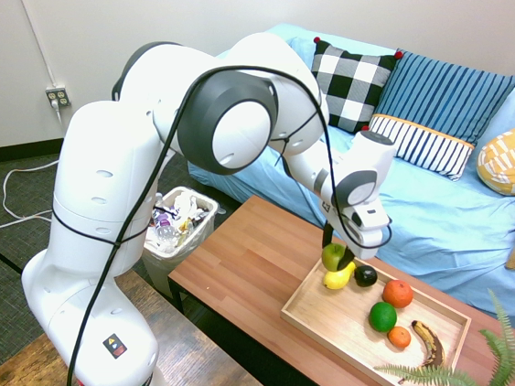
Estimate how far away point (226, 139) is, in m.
0.341
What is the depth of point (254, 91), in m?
0.345
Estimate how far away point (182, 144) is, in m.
0.361
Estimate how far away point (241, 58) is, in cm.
42.5
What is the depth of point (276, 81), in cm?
41.3
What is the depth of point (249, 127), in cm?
34.4
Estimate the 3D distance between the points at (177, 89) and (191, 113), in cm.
4.1
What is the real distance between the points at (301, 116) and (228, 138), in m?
0.156
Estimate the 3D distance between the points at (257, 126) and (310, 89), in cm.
14.0
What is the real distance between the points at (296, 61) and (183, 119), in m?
0.173
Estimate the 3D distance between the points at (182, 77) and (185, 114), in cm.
4.6
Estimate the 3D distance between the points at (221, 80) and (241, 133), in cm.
5.2
